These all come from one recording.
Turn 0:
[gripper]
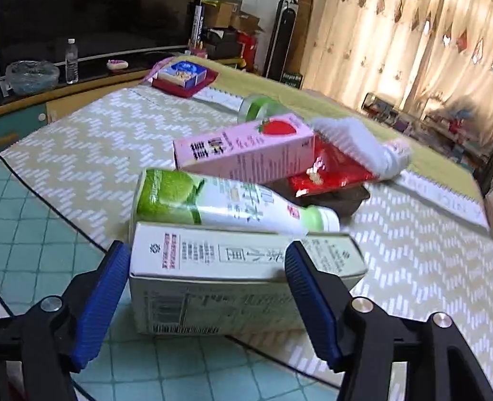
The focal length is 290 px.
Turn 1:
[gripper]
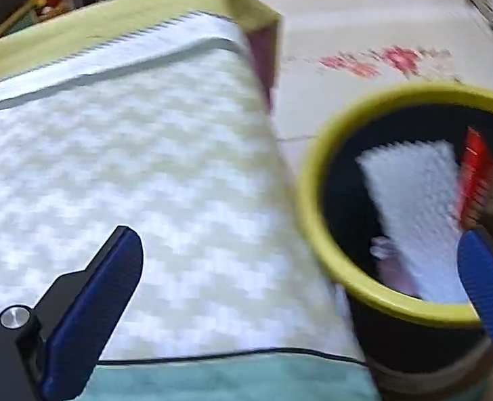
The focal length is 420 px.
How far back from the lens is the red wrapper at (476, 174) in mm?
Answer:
298 millimetres
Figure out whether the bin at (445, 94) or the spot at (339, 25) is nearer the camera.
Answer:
The bin at (445, 94)
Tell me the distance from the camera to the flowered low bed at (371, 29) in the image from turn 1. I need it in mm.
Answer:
1315 millimetres
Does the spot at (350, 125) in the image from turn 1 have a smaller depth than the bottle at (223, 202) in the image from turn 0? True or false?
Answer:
False
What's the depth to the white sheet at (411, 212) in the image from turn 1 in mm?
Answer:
291 millimetres
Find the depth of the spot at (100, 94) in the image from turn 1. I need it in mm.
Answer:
370 millimetres
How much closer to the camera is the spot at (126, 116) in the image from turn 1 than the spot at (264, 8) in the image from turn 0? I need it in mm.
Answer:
1850 millimetres
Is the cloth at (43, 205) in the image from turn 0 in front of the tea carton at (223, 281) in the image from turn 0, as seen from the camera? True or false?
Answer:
False
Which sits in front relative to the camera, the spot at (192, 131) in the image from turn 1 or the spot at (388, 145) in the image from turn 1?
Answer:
The spot at (192, 131) in the image from turn 1
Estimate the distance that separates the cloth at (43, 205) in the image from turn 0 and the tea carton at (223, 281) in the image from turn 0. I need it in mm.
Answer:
185 millimetres
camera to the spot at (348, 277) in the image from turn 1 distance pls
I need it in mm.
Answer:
252 millimetres
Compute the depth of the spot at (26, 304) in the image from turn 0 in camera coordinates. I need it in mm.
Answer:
144 millimetres
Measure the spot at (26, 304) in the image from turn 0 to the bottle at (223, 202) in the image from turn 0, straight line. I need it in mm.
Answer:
152 millimetres
